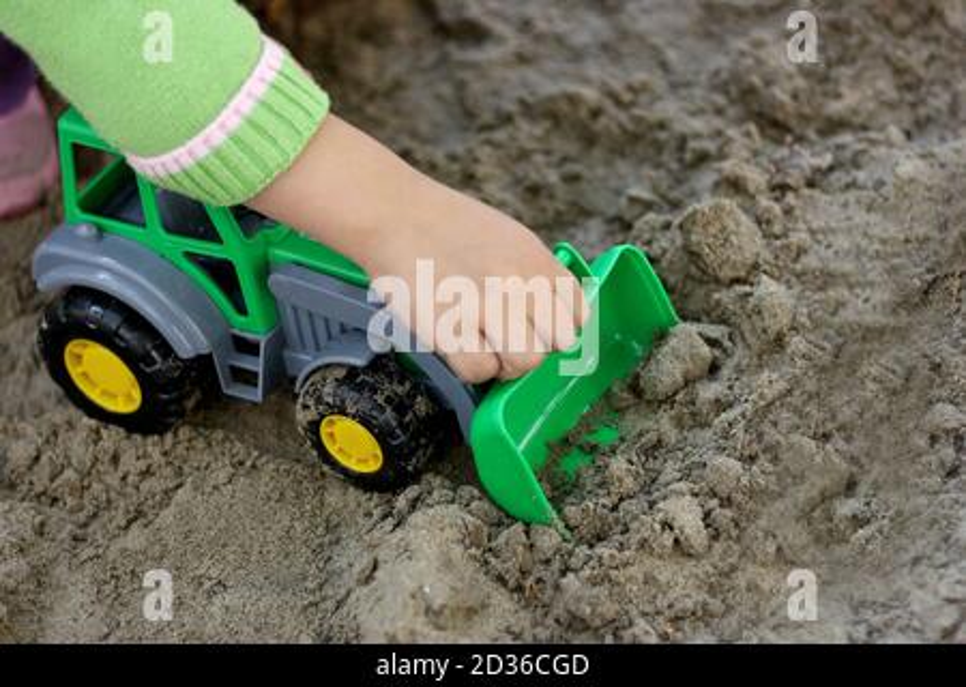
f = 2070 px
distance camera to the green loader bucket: 0.779 m
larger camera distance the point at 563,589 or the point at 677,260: The point at 677,260
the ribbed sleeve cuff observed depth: 0.715 m
